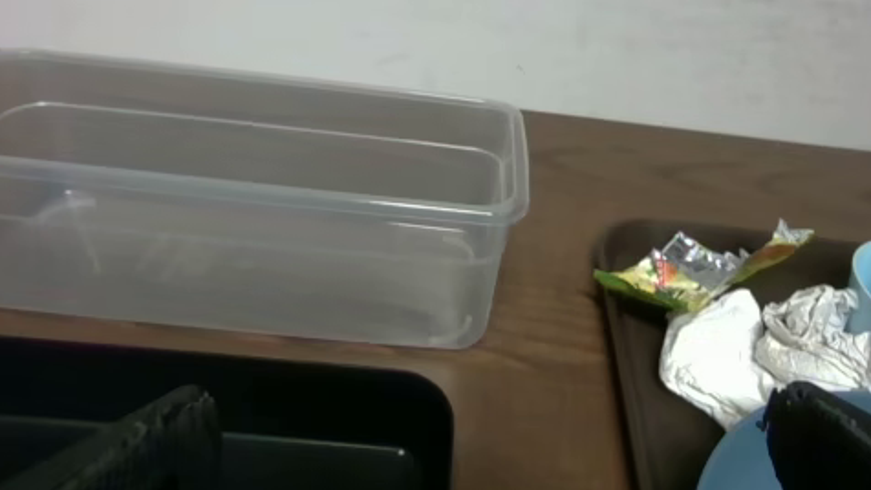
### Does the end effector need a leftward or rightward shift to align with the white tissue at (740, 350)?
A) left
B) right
B) right

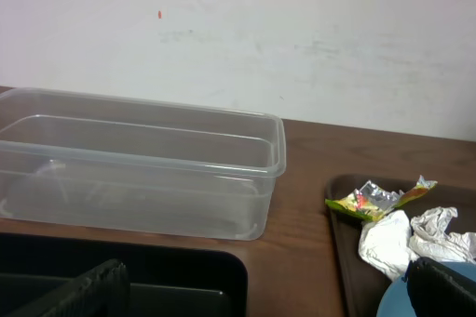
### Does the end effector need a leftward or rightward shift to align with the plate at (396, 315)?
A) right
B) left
A) right

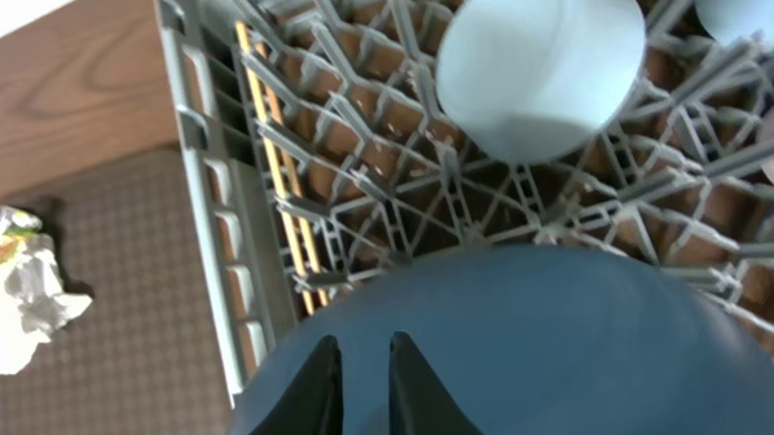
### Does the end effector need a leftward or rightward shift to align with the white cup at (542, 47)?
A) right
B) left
A) right

